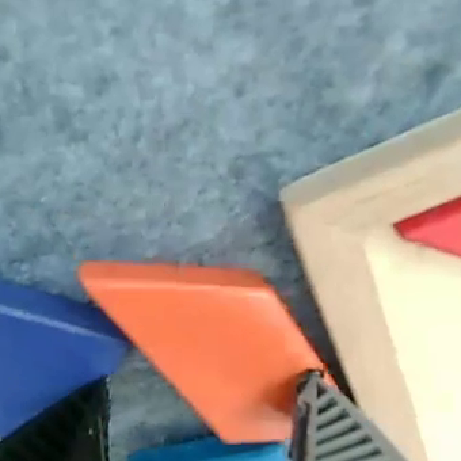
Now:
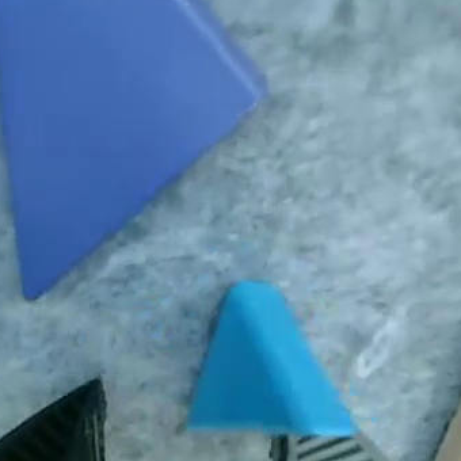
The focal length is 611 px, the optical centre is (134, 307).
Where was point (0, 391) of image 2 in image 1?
out of view
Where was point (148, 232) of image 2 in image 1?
hidden
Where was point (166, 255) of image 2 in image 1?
hidden
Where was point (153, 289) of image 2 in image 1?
out of view
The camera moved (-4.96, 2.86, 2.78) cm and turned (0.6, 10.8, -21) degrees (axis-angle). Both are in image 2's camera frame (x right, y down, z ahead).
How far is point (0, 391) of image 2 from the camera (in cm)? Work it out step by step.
Match in image 1: out of view, so can't triangulate
Depth ≈ 11.6 cm
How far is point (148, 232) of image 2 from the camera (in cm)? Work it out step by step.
Match in image 1: hidden, so can't triangulate
Depth ≈ 9.4 cm
